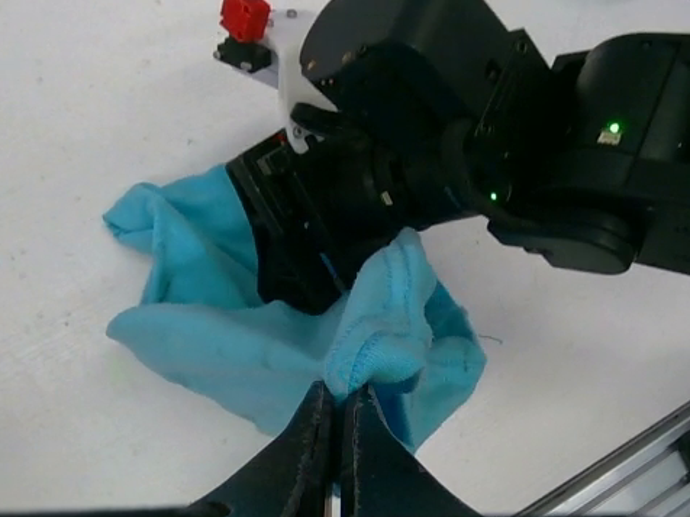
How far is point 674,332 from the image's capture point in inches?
18.67

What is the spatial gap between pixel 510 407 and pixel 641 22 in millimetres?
369

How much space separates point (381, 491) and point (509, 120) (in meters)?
0.173

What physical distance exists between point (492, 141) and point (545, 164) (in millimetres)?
22

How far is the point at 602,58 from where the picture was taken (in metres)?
0.204

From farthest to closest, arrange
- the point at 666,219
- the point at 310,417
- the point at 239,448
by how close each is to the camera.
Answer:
the point at 239,448, the point at 666,219, the point at 310,417

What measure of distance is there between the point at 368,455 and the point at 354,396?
3.6 centimetres

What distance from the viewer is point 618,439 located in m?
0.453

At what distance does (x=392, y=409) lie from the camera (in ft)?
0.489

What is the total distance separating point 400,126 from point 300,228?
0.343 feet

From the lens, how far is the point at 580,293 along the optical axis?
0.466m

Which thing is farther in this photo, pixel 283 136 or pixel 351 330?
pixel 283 136

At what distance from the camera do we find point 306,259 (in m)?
0.315

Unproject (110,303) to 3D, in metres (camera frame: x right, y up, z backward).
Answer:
(-0.167, -0.033, -0.412)

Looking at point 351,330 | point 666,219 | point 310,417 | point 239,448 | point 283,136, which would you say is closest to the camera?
point 310,417

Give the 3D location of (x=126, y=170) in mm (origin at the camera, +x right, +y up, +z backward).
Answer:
(-159, 64, -427)

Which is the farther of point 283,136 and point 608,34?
point 608,34

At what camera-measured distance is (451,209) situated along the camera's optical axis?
0.245m

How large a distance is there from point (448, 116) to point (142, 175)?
28.7 cm

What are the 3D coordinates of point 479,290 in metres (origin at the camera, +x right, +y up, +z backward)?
(0.109, -0.026, -0.453)

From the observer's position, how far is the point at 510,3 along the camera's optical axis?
493 mm

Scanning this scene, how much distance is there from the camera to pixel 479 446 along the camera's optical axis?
0.435 metres

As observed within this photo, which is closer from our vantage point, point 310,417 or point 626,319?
point 310,417
